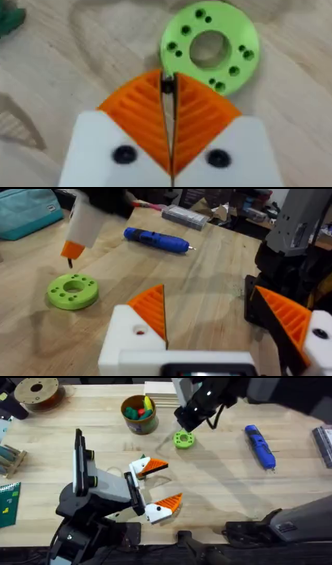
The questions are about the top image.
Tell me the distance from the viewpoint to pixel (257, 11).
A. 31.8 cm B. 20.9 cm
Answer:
A
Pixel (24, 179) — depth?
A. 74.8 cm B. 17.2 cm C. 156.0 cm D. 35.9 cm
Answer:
D
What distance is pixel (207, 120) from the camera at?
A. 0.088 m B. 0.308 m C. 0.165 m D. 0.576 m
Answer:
C
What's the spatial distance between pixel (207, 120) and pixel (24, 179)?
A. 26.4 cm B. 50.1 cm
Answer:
A
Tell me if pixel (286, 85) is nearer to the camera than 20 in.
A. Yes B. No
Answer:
A
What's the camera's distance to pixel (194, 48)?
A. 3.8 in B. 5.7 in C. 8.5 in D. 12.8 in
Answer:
D
